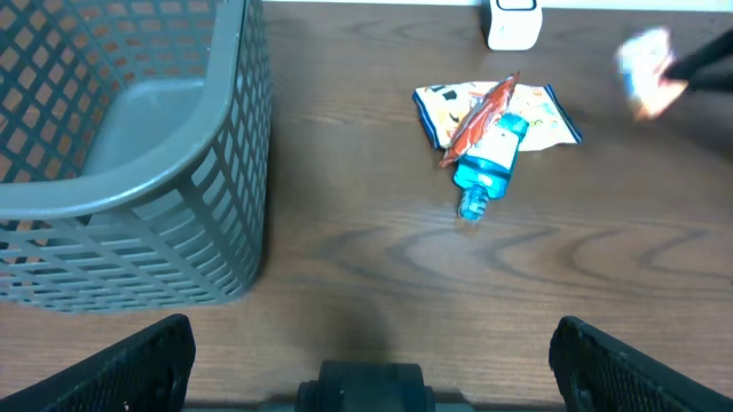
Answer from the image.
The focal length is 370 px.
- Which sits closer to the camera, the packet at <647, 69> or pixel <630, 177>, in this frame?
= packet at <647, 69>
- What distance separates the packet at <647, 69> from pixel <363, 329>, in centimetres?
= 40.0
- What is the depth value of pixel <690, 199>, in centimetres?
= 50.4
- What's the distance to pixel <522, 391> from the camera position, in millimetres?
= 373
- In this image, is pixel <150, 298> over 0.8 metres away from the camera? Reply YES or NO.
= NO
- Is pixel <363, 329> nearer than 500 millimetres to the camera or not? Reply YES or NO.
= YES
